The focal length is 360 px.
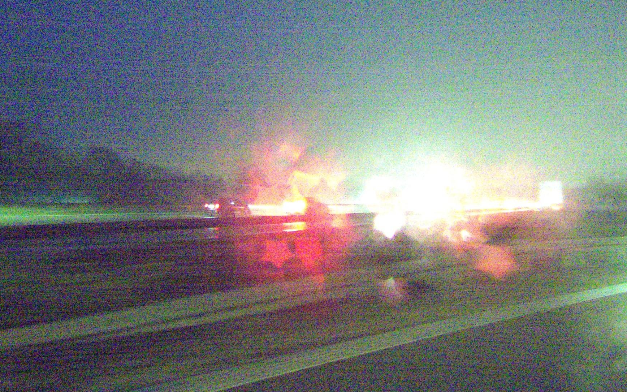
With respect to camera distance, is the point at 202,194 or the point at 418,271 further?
the point at 202,194

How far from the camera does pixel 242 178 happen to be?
12.8 m

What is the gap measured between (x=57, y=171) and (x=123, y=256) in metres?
49.6

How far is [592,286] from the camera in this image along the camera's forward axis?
242 inches

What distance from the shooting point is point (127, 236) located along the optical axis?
11847 mm

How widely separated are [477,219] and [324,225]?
53.2 feet

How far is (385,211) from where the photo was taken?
884 inches

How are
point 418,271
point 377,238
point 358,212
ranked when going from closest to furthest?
1. point 418,271
2. point 377,238
3. point 358,212

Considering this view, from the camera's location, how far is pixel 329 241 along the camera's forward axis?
12147 millimetres

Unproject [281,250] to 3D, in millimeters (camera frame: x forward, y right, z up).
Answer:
(9902, -901, -1465)

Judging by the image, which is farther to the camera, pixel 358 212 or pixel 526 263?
pixel 358 212

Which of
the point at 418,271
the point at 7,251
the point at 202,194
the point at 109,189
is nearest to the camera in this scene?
the point at 418,271

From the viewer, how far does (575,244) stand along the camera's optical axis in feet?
24.7

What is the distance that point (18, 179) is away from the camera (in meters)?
45.6

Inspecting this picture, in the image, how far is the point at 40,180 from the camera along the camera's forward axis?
46757 mm

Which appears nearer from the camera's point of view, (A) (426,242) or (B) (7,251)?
(B) (7,251)

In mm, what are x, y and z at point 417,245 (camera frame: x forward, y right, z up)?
(11721, 3411, -1542)

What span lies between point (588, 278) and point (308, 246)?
6.75 m

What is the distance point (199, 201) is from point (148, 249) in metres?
16.3

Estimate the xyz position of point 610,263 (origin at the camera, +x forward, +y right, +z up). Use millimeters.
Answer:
(8501, 6984, -1519)

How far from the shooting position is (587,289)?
19.7ft

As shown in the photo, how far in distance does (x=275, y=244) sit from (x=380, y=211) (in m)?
12.5

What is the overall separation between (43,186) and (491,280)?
5580 centimetres
